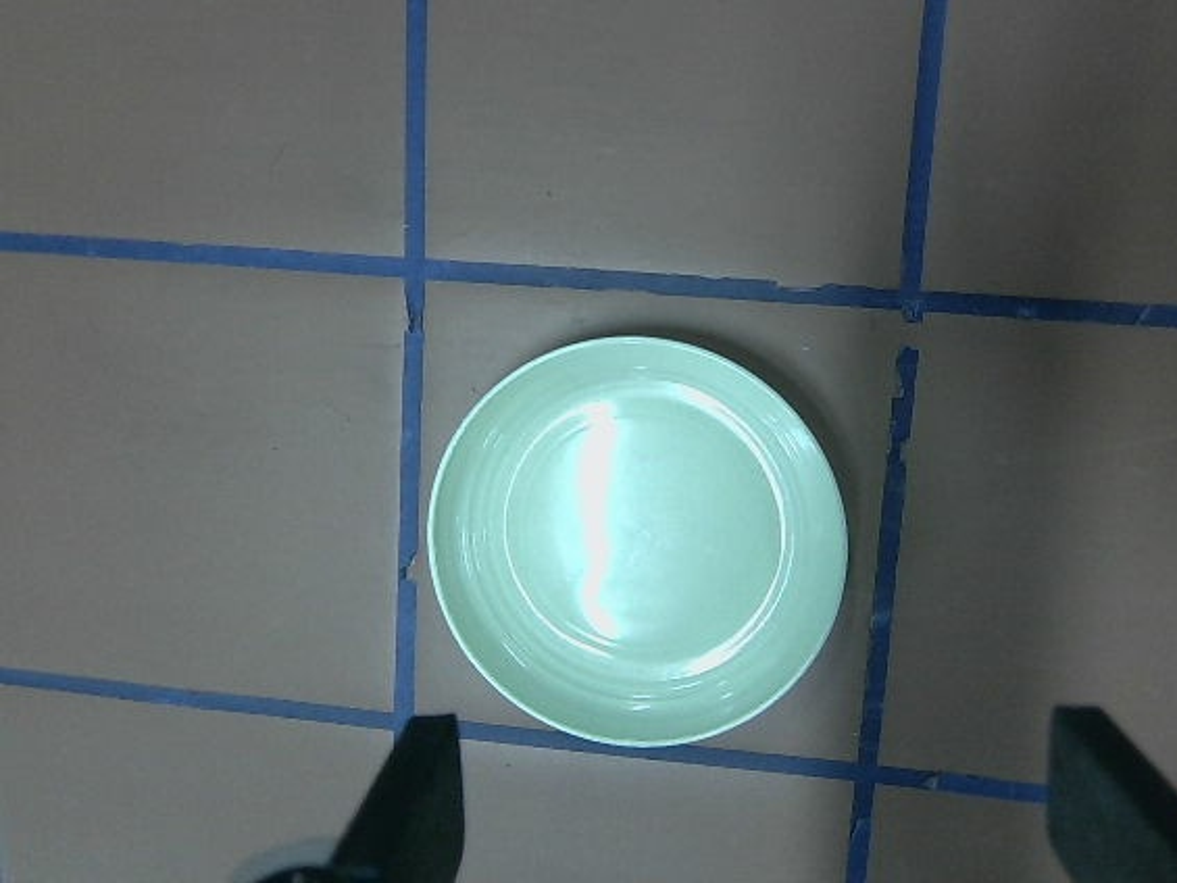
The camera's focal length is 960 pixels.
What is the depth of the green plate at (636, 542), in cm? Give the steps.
Actual size ≈ 20.5 cm
Opposite edges: (428, 541), (846, 541)
Apparent size = 846 - 428 = 418 px
Depth = focal length × actual size / apparent size = 960 × 20.5 / 418 = 47.1 cm
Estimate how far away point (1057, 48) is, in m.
0.43
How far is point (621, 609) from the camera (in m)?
0.49
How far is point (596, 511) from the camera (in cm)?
48.1
